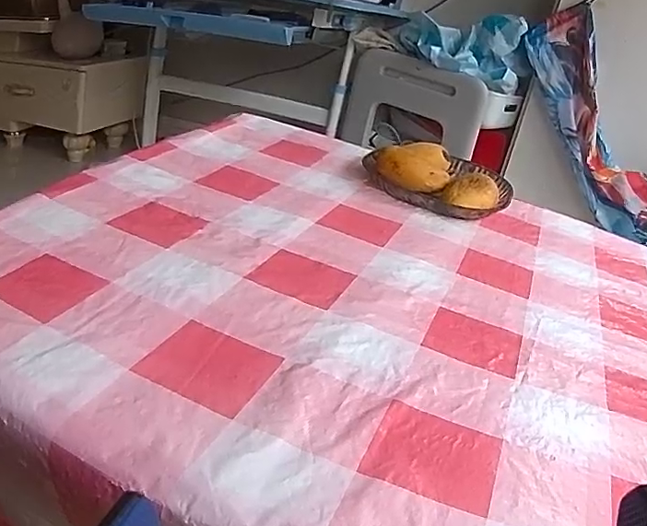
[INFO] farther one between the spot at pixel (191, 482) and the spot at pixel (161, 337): the spot at pixel (161, 337)
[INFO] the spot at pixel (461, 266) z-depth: 42.9 centimetres
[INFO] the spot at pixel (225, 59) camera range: 168.2 centimetres
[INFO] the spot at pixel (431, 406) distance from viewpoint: 27.6 centimetres
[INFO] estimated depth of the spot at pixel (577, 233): 55.1 centimetres
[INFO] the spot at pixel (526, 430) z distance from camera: 26.7 centimetres
